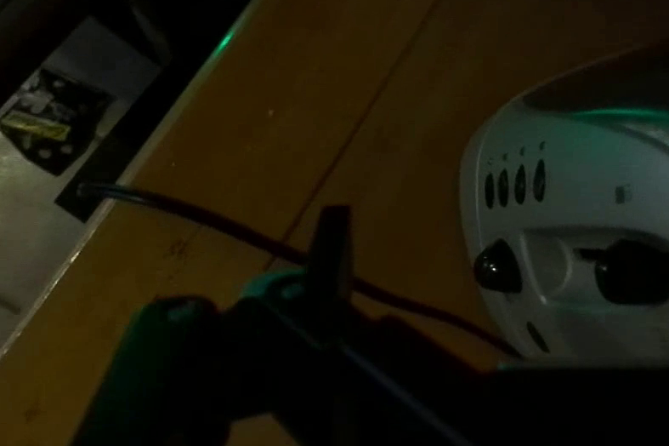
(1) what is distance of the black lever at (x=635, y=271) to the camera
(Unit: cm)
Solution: About 19.7 centimeters.
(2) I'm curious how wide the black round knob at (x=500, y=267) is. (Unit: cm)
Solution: It measures about 2.1 centimeters.
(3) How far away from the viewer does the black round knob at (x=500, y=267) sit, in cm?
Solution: Its depth is about 27.3 centimeters.
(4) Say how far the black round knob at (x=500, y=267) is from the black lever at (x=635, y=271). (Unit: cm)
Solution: I'd say 8.3 centimeters.
